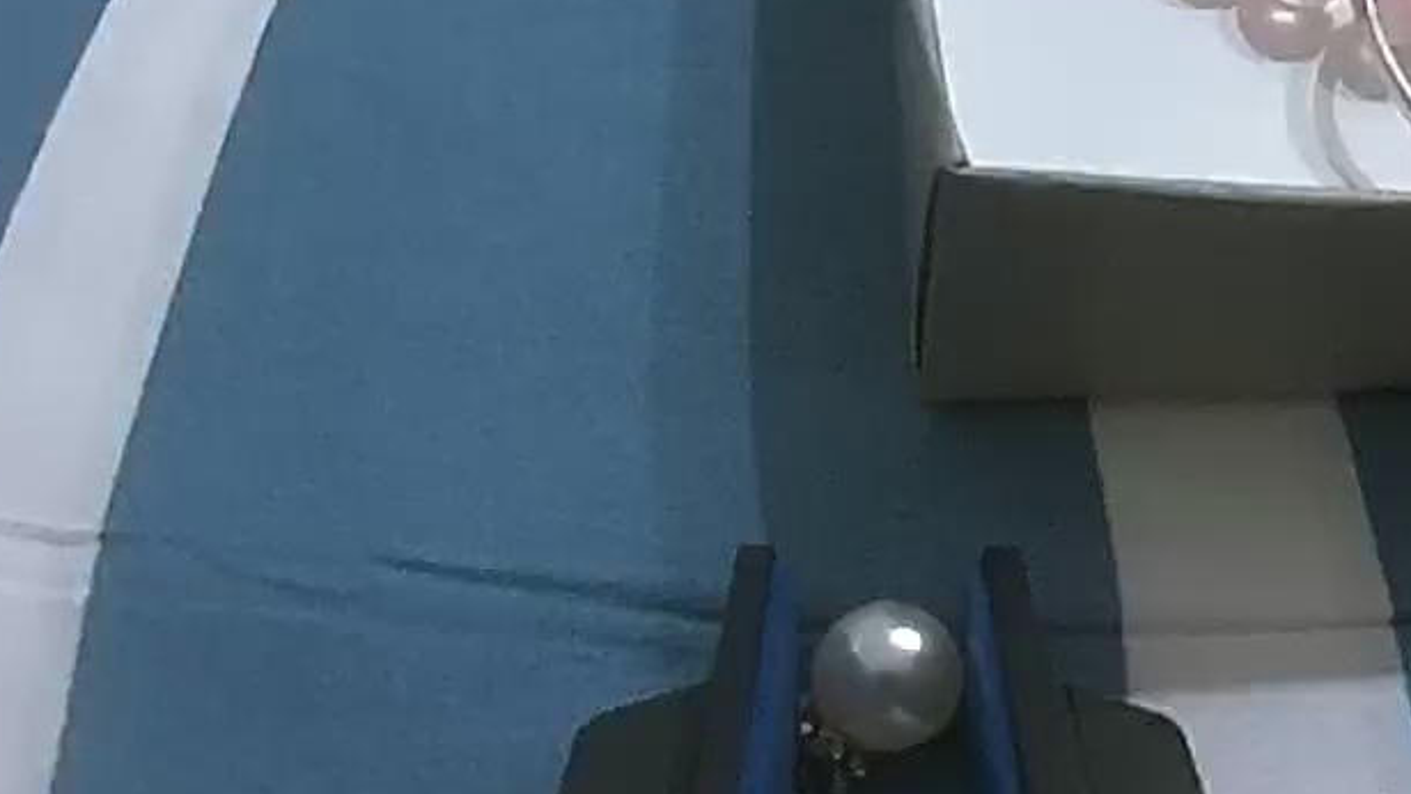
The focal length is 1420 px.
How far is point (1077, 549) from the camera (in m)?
0.135
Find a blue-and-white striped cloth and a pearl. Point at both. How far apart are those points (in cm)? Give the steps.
Blue-and-white striped cloth: at (86, 226), depth ≈ 15.5 cm
Pearl: at (889, 671), depth ≈ 11.7 cm
Difference in the image plane ≈ 10.7 cm
Depth difference = 15.5 - 11.7 = 3.8 cm
Total distance = √(difference in the image plane² + depth difference²) = √(10.7² + 3.8²) = 11.4 cm
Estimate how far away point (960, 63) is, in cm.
17.6
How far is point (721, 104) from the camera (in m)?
0.172
